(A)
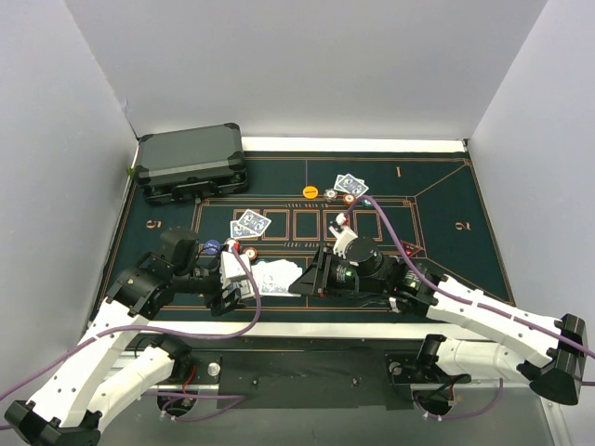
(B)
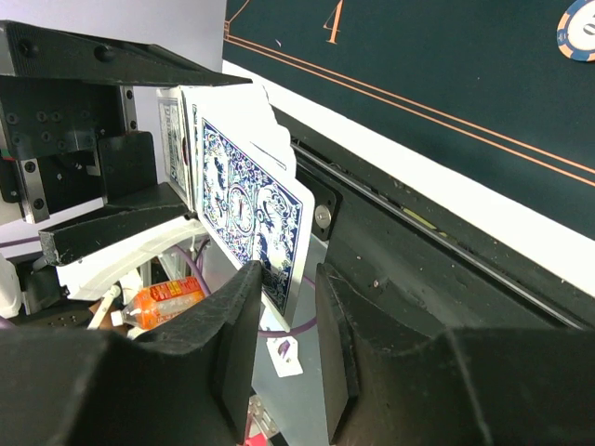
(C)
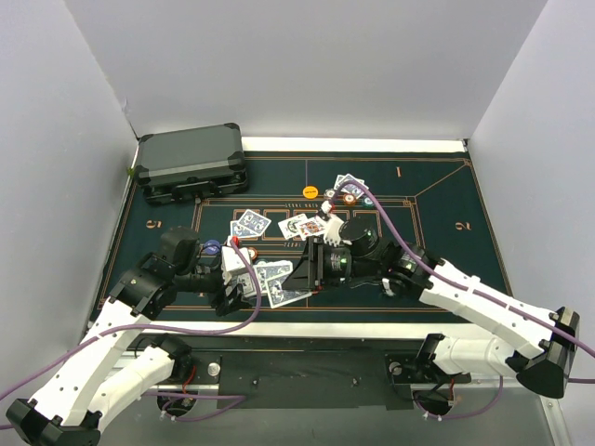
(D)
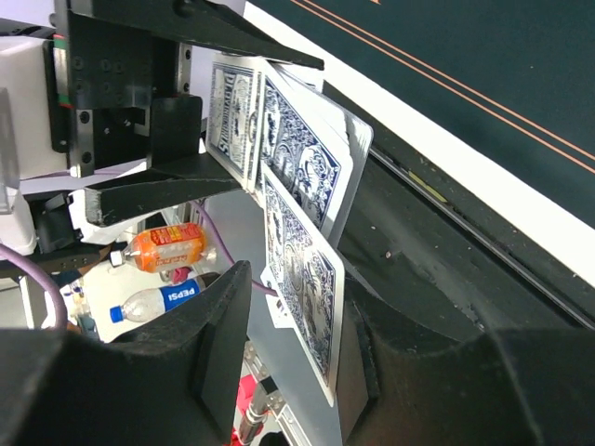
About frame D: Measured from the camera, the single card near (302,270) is 15.2 centimetres away.
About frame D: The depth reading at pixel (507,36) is 28.5 centimetres.
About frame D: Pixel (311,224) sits 14.1 centimetres from the camera.
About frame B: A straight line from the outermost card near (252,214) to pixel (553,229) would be 22.8 centimetres long.
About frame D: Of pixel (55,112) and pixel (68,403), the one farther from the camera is pixel (55,112).
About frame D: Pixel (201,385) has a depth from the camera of 7.1 centimetres.
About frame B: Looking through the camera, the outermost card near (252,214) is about 15.4 centimetres away.
